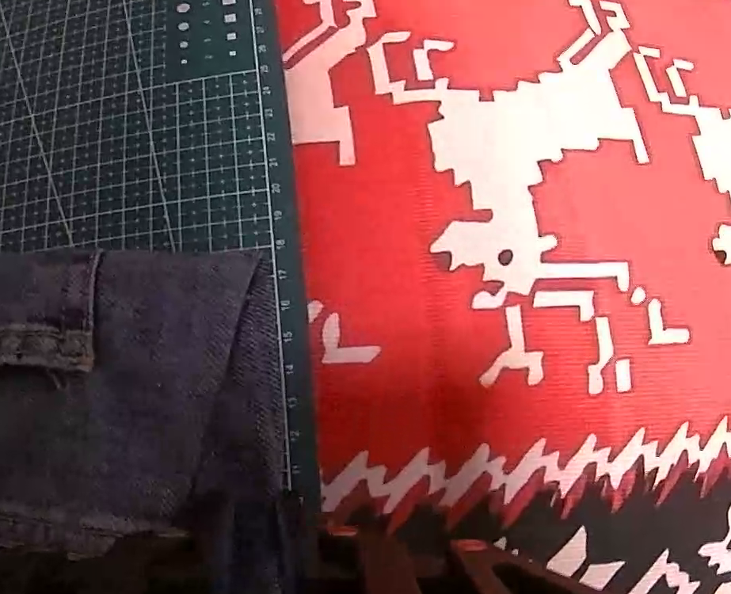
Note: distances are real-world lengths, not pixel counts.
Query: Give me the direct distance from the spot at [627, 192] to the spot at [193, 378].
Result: 0.164 m.
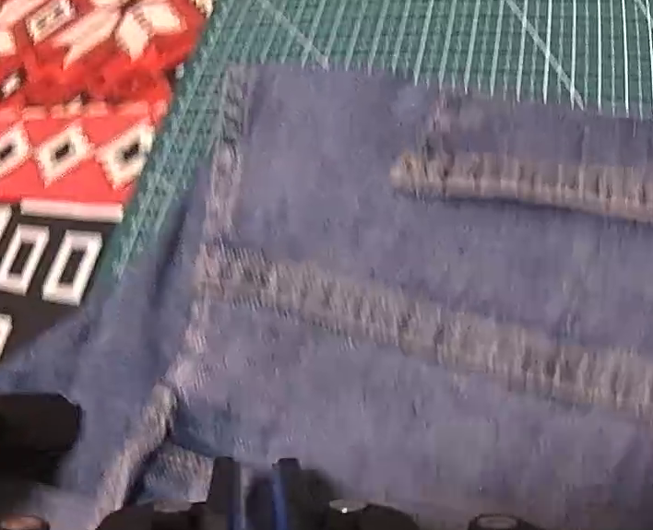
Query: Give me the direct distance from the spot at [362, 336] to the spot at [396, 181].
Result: 0.048 m.
